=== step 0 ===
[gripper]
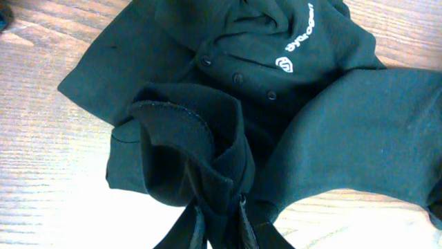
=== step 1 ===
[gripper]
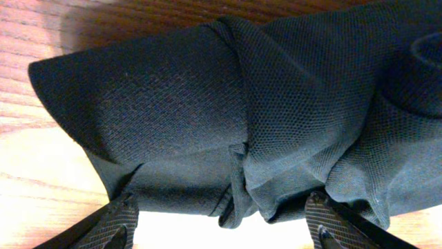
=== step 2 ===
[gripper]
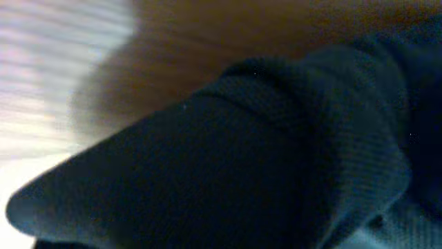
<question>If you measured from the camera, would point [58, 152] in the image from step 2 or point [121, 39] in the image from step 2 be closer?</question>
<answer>point [121, 39] in the image from step 2</answer>
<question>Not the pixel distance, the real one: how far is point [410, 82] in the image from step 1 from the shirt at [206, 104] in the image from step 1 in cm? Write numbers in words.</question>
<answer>six centimetres</answer>
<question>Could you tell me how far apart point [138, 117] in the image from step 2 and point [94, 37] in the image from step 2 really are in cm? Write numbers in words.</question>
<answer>three centimetres</answer>
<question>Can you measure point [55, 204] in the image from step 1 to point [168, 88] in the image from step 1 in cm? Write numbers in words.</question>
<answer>eighteen centimetres</answer>
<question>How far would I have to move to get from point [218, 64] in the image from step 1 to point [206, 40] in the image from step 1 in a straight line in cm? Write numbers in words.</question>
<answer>one centimetre</answer>
